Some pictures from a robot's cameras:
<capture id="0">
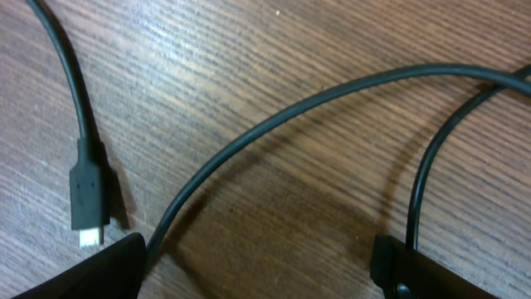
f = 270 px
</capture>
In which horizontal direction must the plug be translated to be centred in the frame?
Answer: right
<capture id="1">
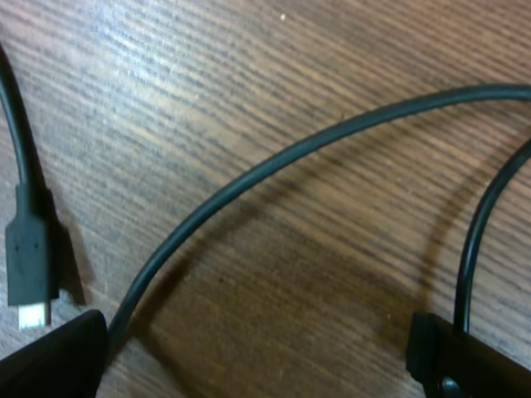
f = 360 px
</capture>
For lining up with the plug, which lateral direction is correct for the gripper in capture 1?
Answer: left
